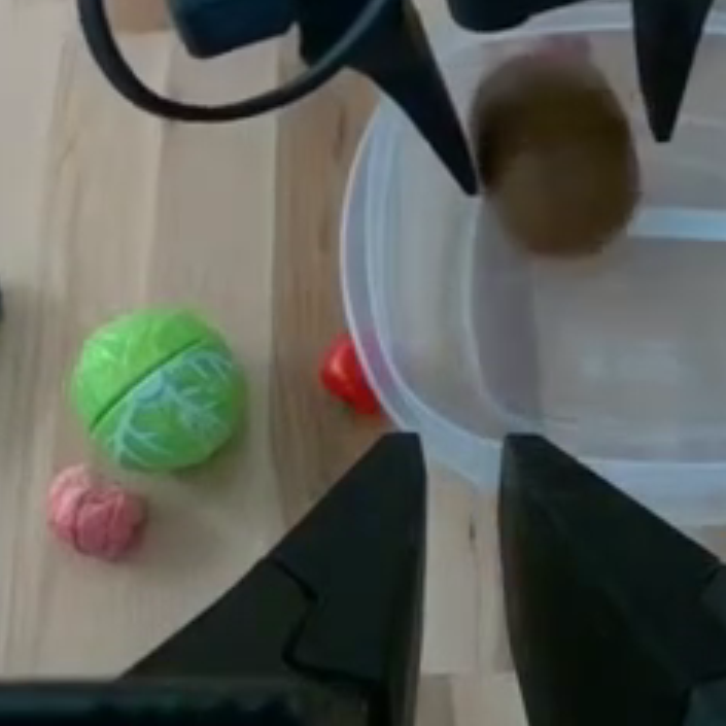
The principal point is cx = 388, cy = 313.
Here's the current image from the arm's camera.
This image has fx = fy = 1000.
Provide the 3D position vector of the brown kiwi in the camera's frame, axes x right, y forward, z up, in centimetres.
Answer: (4.8, 30.1, 5.8)
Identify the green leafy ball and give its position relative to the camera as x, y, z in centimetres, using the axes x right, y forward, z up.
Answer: (-6.8, 29.2, -2.0)
